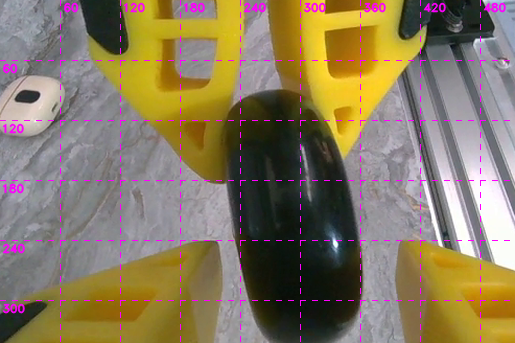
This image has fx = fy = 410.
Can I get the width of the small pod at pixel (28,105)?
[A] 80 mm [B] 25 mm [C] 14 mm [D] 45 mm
D
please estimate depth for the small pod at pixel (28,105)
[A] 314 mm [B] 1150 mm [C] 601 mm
A
